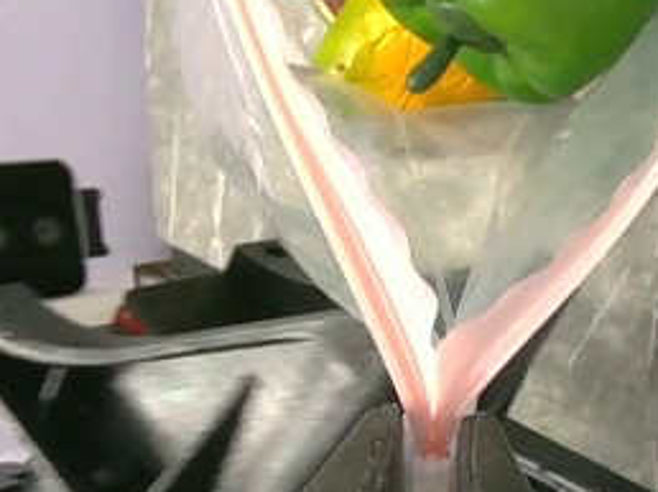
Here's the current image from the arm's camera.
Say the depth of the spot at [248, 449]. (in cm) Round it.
about 21 centimeters
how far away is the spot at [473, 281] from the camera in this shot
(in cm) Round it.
about 15 centimeters
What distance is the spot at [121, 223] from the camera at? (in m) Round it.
about 0.78 meters
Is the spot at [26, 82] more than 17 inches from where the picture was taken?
yes
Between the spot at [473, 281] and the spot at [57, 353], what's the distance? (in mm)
about 118 millimeters
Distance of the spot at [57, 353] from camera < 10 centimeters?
no
